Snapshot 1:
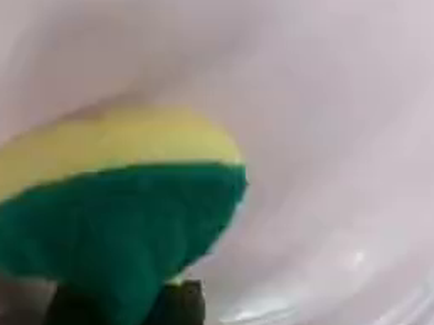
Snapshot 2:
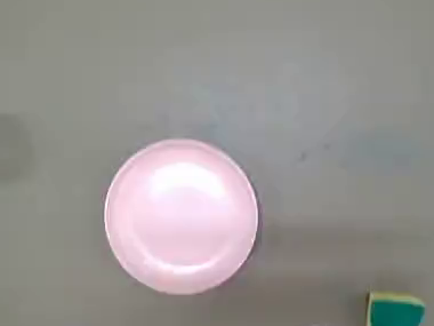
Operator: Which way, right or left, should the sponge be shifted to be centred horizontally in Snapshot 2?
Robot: left
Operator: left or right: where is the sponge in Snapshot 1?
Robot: left
